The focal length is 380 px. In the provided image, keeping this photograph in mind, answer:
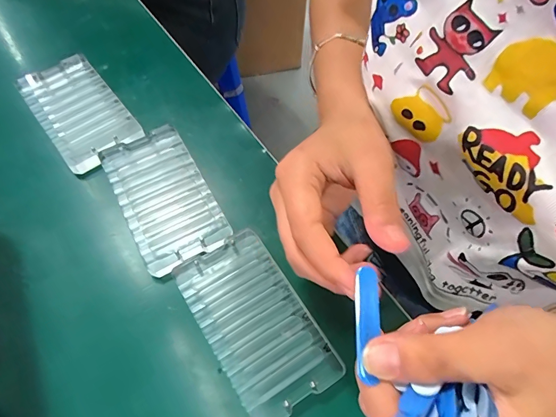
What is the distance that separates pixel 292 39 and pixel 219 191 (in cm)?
141.4

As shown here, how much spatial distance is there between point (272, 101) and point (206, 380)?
134.6 cm

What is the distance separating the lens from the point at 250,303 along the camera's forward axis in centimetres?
26.2

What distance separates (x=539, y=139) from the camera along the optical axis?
0.176m

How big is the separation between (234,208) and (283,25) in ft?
4.553

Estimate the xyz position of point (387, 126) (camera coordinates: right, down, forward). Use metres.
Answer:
(0.070, -0.052, 0.242)

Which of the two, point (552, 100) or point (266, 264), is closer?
point (552, 100)

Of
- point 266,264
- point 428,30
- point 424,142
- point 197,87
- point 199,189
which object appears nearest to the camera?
point 428,30

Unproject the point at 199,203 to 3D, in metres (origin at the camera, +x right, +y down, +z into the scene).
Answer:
(-0.062, -0.004, 0.300)

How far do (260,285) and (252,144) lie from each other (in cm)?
13.9

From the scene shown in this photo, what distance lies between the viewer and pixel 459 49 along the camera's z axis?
18.8 cm

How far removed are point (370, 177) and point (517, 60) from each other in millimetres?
83

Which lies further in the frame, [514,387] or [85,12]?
[85,12]

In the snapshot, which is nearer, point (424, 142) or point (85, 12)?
point (424, 142)

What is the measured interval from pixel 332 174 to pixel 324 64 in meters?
0.133

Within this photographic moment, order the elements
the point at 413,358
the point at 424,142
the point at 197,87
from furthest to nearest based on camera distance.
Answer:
the point at 197,87 > the point at 424,142 > the point at 413,358

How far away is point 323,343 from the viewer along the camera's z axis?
251 millimetres

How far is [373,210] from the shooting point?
0.186 metres

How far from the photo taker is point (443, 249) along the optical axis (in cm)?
26.7

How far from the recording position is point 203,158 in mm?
325

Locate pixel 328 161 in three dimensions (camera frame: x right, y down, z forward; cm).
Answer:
(2.8, -2.6, 20.9)

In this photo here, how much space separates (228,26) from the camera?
758 millimetres

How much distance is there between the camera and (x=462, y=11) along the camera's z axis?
18.2cm
